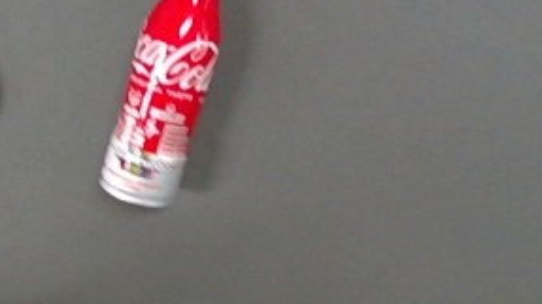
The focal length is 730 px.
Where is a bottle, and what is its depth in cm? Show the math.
Position in the image: (174, 59)
Edge pixels: (134, 51), (212, 74)
Size in pixels = sqrt((212 - 134)^2 + (74 - 51)^2) = 81 px
Physical size: about 5.1 cm
Distance from the camera = focal length * physical size / size in pixels = 730 * 5.1 / 81 = 46.0 cm
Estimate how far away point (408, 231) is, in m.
0.536
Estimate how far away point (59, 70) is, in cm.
51.0
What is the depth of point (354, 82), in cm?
51.0
